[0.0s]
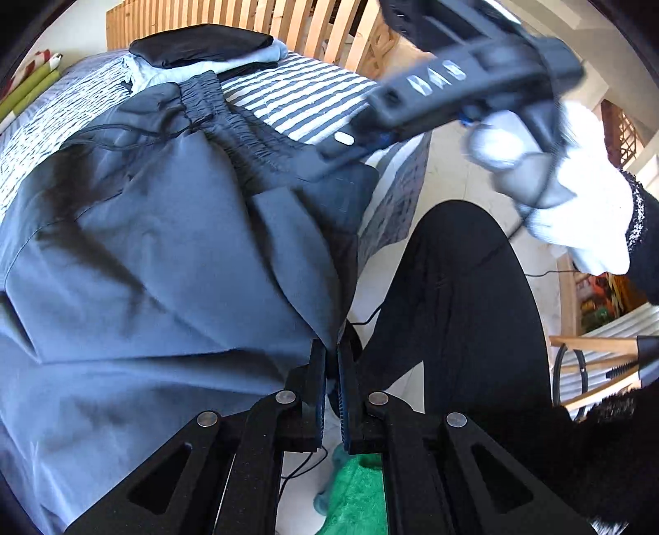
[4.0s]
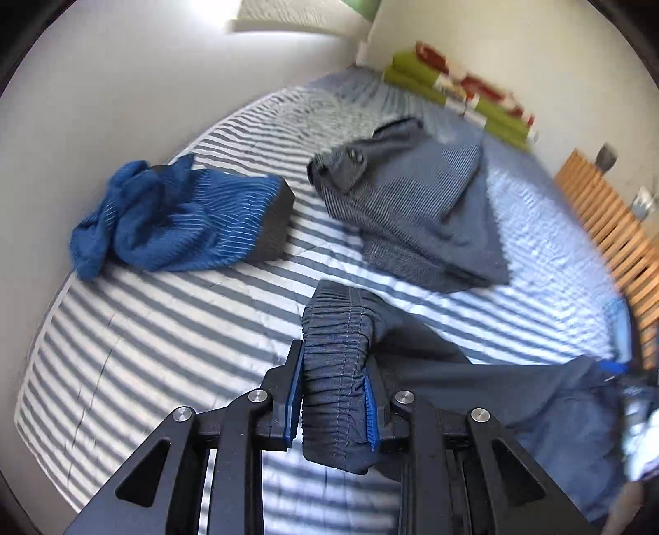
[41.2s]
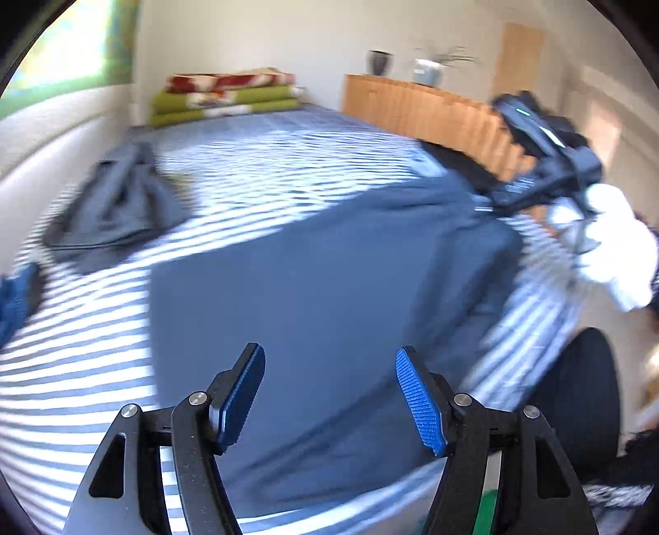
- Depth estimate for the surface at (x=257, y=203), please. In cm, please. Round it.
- 50 cm
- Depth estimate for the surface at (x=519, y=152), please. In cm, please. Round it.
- 66 cm
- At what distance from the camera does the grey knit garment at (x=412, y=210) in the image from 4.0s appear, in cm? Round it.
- 28 cm
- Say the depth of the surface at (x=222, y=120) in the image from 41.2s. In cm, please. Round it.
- 117 cm
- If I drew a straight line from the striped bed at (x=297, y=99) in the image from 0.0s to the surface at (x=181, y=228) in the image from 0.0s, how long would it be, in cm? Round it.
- 30 cm
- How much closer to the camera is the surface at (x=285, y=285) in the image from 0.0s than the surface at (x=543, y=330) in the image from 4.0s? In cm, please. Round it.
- 19 cm
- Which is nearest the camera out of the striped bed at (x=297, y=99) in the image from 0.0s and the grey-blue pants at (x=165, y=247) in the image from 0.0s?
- the grey-blue pants
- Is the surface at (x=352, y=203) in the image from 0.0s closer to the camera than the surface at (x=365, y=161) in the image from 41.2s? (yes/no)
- yes
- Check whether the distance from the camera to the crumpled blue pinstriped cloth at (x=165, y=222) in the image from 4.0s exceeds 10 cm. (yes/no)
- yes
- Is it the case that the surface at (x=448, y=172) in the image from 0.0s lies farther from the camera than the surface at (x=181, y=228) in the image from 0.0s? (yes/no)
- yes
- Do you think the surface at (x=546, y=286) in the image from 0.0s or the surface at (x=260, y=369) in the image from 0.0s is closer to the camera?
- the surface at (x=260, y=369) in the image from 0.0s
